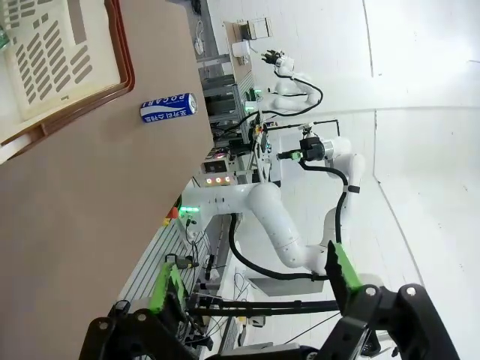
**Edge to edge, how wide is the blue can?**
about 0.051 m

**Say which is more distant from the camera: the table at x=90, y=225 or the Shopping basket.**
the table

